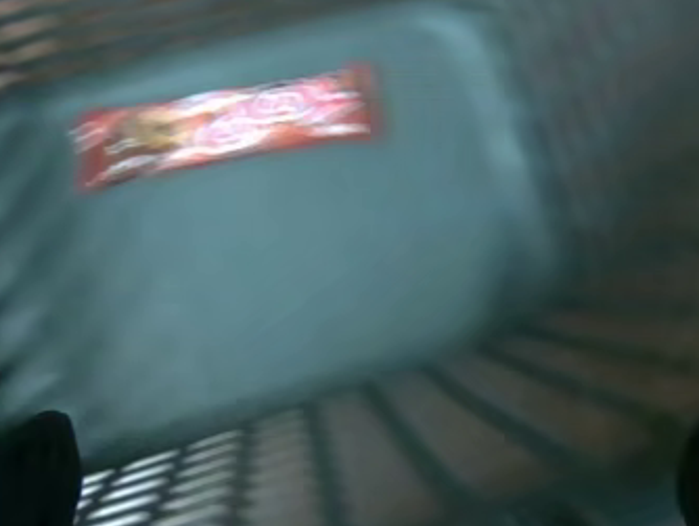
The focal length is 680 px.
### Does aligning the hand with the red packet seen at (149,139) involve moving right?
No

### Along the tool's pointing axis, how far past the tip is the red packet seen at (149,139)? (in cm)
31.7

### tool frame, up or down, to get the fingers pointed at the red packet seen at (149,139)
down

